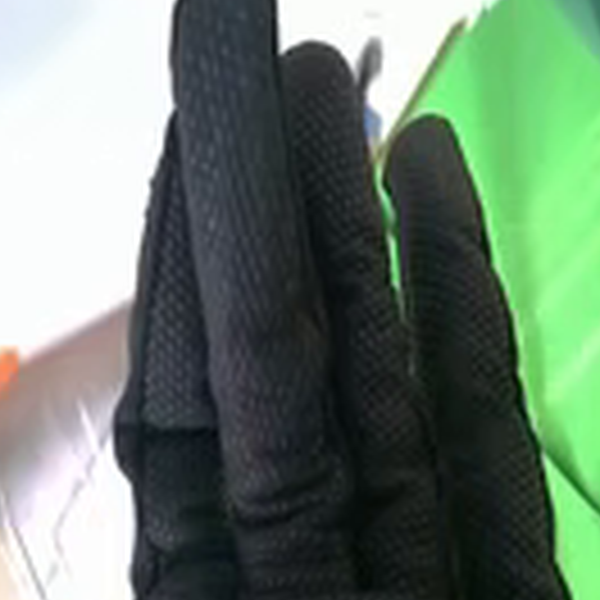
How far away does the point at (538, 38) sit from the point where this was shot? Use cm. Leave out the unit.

122.7

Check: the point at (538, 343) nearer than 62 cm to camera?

Nope

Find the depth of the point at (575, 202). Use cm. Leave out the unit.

121.5

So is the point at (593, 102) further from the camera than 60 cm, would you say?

Yep

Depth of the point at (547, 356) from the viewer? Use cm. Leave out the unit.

126.8

